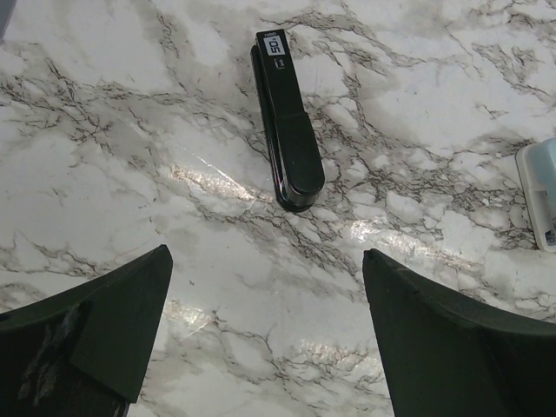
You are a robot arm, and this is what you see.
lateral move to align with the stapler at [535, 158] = 24.0 cm right
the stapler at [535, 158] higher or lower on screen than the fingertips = higher
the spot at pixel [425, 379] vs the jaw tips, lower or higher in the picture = lower
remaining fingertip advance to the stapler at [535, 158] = 15.4 cm
